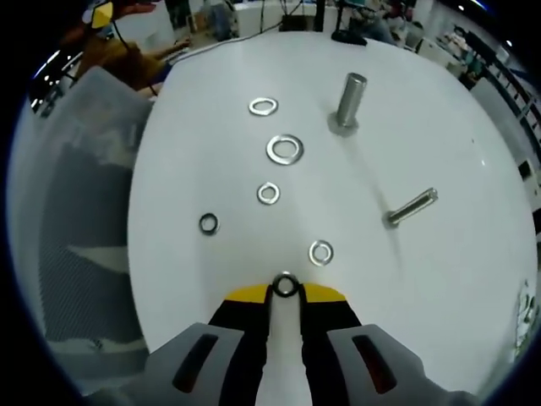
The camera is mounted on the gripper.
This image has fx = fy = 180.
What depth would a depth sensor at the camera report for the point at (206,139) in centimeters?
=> Relative to the camera, the point at (206,139) sits at a depth of 17.6cm.
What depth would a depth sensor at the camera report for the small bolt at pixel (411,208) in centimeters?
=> Relative to the camera, the small bolt at pixel (411,208) sits at a depth of 10.0cm.
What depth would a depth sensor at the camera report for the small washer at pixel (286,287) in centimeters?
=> Relative to the camera, the small washer at pixel (286,287) sits at a depth of 12.2cm.
